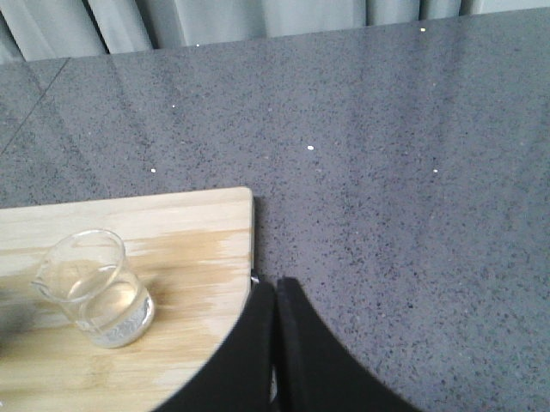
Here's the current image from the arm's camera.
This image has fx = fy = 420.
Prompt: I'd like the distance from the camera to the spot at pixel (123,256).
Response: Depth: 24.5 cm.

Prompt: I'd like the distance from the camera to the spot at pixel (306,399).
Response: Depth: 6.4 cm.

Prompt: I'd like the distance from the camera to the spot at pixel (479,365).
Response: Depth: 24.8 cm.

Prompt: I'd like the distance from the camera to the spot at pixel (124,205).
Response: Depth: 35.2 cm.

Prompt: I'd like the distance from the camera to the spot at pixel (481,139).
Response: Depth: 39.2 cm.

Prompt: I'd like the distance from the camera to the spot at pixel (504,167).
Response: Depth: 36.2 cm.

